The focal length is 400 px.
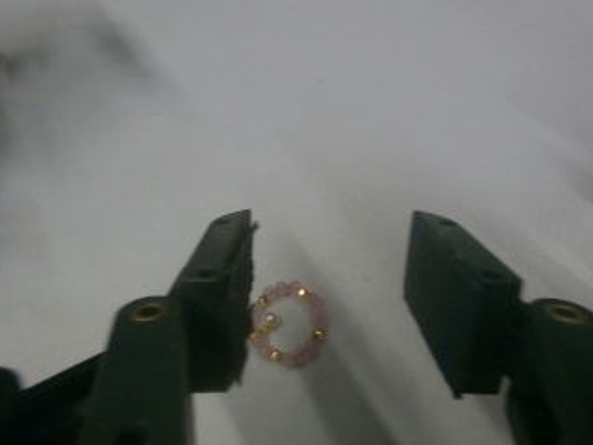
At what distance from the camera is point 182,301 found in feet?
0.239

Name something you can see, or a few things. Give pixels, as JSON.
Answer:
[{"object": "small pink bead ring", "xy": [288, 323]}]

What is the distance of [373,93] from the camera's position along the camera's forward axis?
19.0 centimetres

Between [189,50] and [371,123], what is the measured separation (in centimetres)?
11.6

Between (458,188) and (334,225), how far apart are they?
0.050 metres

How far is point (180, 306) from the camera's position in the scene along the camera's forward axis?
2.81 inches

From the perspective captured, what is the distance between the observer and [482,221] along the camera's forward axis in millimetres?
146

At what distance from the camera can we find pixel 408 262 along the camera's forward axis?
108mm

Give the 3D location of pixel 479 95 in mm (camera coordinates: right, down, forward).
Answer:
(82, -57, 182)

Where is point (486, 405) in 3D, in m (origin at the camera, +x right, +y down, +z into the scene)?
(0.053, 0.051, 0.113)

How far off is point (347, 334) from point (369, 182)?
0.062m

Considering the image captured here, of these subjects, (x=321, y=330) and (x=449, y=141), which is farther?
(x=449, y=141)

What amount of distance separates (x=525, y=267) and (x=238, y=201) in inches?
4.17

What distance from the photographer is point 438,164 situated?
16.3 cm

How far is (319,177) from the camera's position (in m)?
0.165

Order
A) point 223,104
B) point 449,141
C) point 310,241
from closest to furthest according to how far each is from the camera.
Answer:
point 310,241
point 449,141
point 223,104

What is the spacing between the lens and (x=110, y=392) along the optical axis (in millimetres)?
53

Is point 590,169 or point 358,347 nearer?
point 358,347
